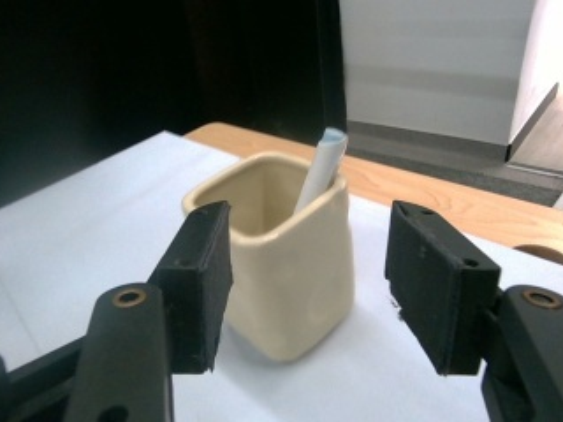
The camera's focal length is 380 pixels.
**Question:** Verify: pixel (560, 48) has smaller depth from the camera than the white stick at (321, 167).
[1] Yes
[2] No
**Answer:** 2

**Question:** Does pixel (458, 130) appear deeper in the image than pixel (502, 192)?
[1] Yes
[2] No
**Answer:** 1

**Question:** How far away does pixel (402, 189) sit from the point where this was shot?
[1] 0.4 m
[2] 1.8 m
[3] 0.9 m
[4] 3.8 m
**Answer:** 1

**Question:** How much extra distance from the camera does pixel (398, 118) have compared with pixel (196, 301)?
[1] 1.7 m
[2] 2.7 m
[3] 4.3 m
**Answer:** 1

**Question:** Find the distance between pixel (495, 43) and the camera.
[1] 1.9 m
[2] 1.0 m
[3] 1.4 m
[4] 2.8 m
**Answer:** 3

